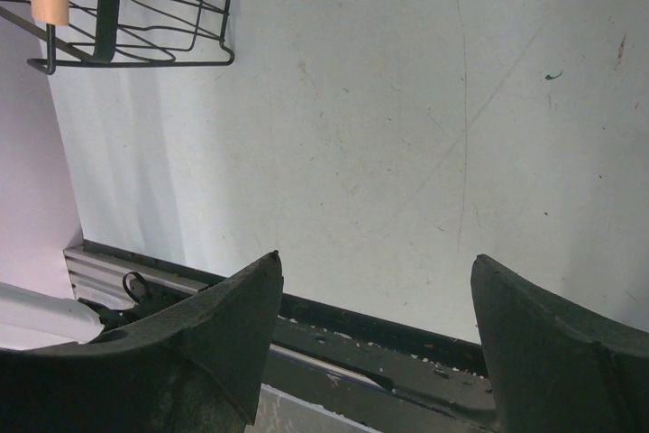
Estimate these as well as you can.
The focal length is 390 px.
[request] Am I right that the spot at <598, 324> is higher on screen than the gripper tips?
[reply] No.
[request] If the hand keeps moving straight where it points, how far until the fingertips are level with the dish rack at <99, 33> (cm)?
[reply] Approximately 21.2 centimeters.
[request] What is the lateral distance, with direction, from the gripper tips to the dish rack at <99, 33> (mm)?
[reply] Left by 211 millimeters.
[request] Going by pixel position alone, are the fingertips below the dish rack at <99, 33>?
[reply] Yes.
